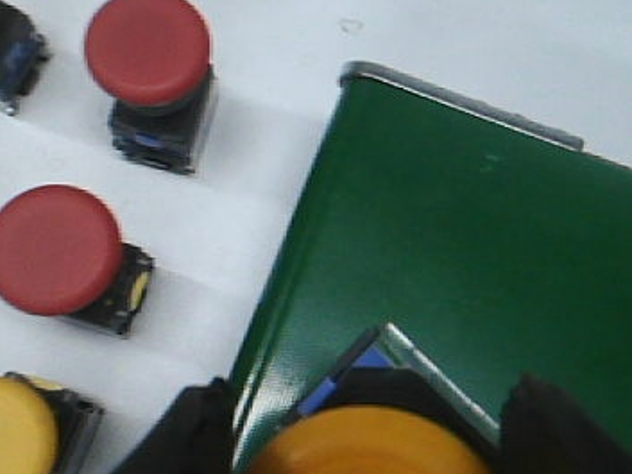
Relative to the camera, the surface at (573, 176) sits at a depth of 27.5 centimetres.
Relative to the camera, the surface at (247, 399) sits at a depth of 25.5 centimetres.
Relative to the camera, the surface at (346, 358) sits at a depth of 25.9 centimetres.
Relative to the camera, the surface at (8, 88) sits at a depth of 32.5 centimetres.
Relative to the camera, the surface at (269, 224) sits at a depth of 33.9 centimetres.
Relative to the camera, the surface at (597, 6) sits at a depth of 36.8 centimetres.
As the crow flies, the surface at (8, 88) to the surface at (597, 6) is 23.8 centimetres.
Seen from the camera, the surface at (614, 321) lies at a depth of 26.5 centimetres.
